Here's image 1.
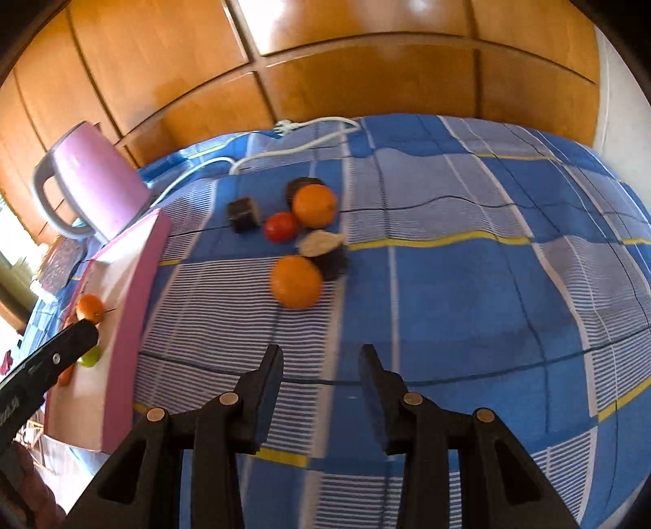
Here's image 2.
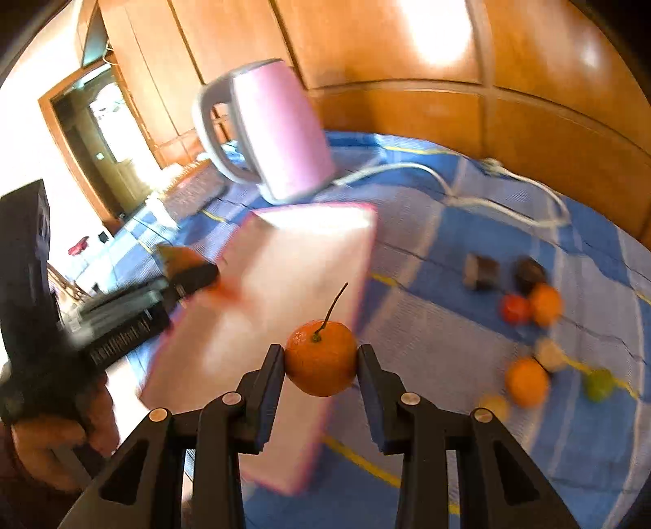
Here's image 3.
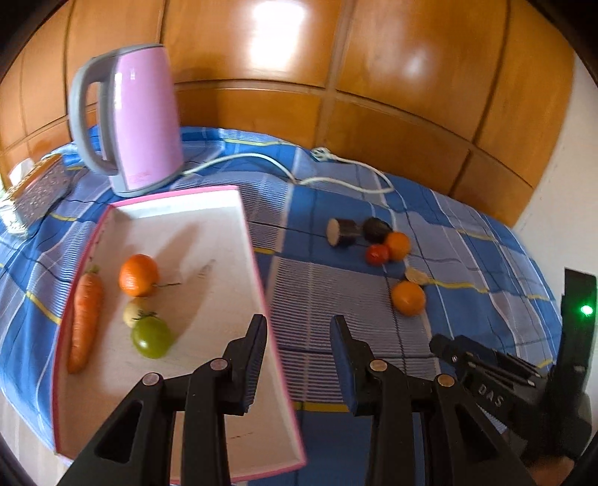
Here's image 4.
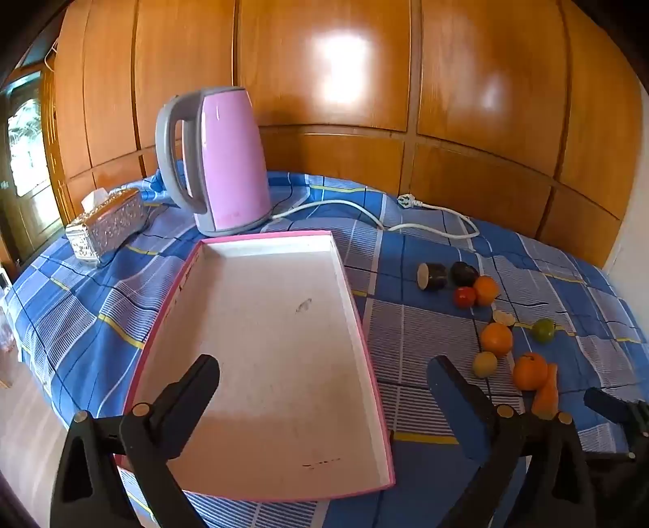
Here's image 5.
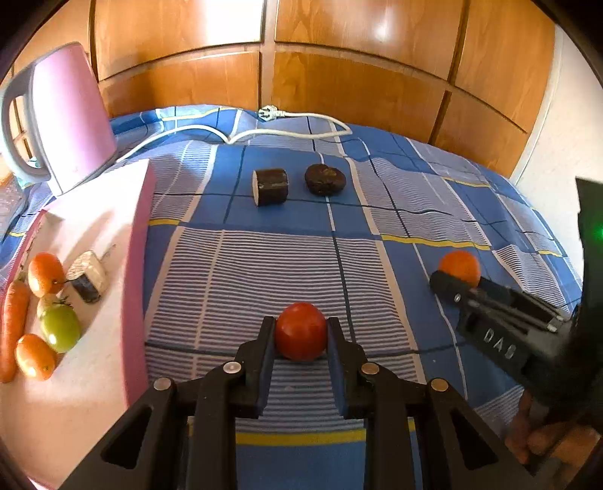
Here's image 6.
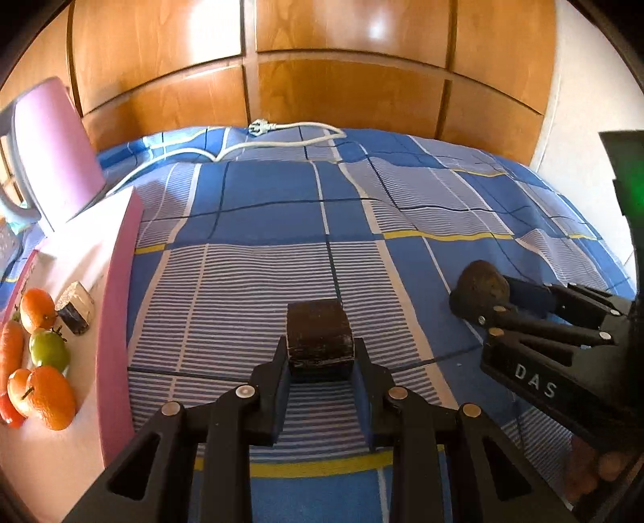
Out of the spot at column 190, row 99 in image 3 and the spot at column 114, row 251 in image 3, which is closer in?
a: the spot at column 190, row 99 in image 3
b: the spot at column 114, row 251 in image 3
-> b: the spot at column 114, row 251 in image 3
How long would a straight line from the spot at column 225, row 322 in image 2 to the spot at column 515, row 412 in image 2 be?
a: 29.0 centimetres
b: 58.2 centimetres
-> a: 29.0 centimetres
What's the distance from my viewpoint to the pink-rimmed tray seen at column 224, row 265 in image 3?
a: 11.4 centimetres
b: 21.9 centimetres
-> b: 21.9 centimetres
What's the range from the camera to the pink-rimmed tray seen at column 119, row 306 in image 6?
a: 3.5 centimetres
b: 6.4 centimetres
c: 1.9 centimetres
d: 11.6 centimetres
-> d: 11.6 centimetres
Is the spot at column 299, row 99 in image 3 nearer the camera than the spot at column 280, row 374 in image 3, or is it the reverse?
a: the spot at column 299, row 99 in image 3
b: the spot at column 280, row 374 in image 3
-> b: the spot at column 280, row 374 in image 3
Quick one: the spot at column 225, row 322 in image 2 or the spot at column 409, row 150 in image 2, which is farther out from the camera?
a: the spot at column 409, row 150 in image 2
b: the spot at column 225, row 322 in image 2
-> a: the spot at column 409, row 150 in image 2
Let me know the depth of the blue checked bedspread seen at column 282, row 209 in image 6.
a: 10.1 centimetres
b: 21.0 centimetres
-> b: 21.0 centimetres
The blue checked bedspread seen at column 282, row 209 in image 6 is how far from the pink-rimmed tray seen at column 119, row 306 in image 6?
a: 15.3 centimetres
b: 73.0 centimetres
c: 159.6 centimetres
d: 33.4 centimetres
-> a: 15.3 centimetres
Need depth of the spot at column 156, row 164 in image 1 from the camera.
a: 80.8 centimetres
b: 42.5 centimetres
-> b: 42.5 centimetres
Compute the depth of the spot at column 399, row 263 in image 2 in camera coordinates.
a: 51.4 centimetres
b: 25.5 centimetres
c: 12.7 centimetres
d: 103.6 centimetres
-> b: 25.5 centimetres
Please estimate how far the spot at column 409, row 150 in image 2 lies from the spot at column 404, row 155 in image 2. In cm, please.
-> 1.6 centimetres
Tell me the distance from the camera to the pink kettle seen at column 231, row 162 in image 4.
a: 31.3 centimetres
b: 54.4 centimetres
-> a: 31.3 centimetres
